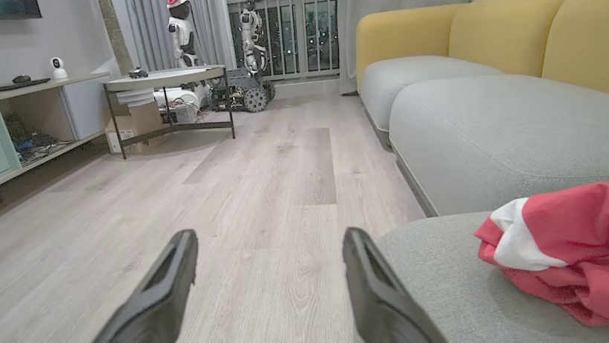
1. Which one's further back, the point at (343, 44) or the point at (288, 255)?
point at (343, 44)
2. If you measured from the camera, would the point at (541, 64) or the point at (311, 10) be closer?
point at (541, 64)
3. Guess how far the point at (404, 4) is from the lens. Measure in feet. Digits only.
10.4
4. Which has the larger depth value, the point at (329, 59) or the point at (461, 43)?
point at (329, 59)
